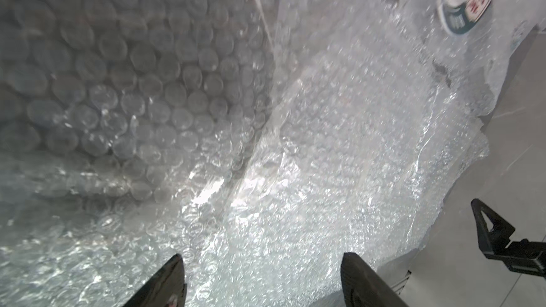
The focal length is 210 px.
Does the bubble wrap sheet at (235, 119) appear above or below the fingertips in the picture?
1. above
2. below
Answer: 1. above
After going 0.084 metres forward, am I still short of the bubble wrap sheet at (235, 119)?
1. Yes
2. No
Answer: 2. No
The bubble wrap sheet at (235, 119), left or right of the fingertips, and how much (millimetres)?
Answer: left 16 millimetres
